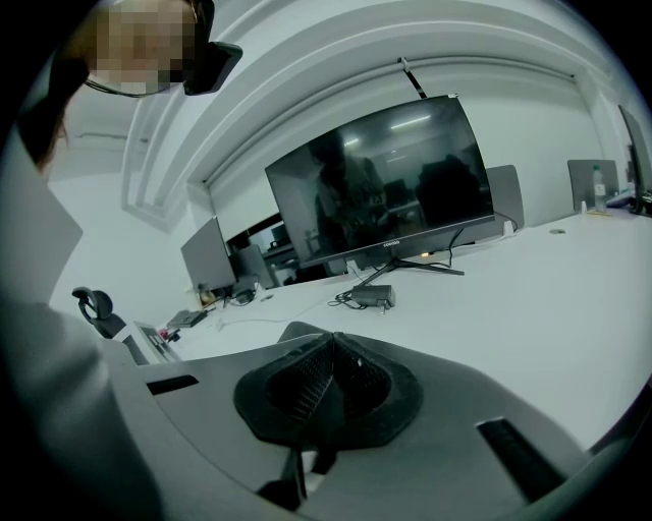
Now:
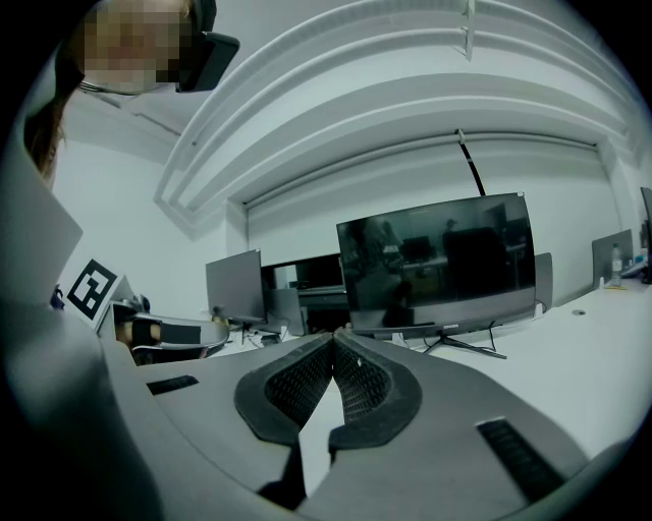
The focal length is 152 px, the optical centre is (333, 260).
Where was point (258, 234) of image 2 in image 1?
[223, 207]
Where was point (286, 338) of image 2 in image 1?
[261, 294]
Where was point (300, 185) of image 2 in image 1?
[250, 148]
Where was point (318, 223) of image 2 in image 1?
hidden
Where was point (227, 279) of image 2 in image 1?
[200, 254]
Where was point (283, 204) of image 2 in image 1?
[239, 170]
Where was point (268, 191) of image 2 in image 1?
[223, 163]
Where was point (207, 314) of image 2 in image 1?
[192, 293]
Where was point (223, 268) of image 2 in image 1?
[194, 245]
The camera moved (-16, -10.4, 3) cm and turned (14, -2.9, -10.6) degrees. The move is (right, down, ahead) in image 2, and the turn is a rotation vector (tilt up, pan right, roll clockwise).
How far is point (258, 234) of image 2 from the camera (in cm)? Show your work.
Match in image 1: (223, 207)
Lens distortion: too large to triangulate
Estimated depth: about 119.0 cm
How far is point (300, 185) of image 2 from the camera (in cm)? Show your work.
Match in image 1: (250, 148)
Lens distortion: too large to triangulate
Estimated depth: about 103.1 cm
